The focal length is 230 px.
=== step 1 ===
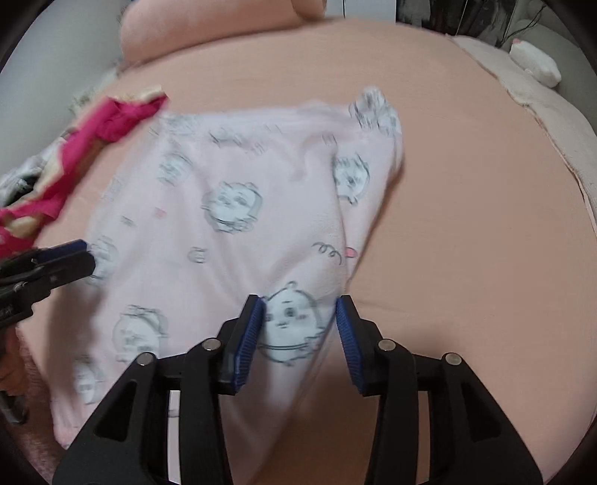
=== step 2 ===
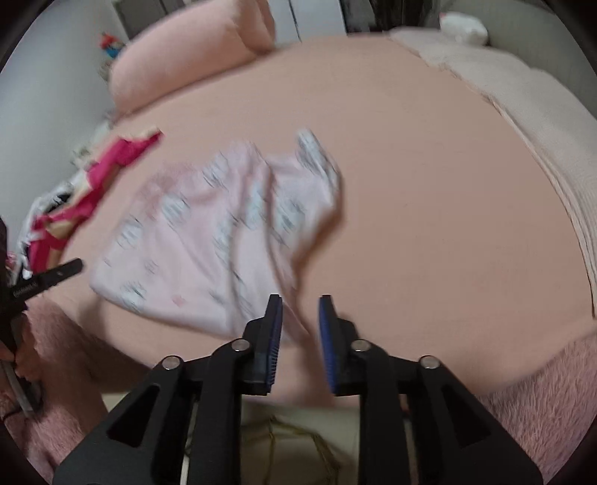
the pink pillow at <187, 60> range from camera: 64.4 centimetres
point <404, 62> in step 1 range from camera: 31.6 centimetres
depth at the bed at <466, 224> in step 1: 14.5 centimetres
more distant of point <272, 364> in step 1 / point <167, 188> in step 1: point <167, 188> in step 1
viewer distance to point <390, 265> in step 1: 14.0 centimetres
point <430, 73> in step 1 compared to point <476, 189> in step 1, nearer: point <476, 189> in step 1
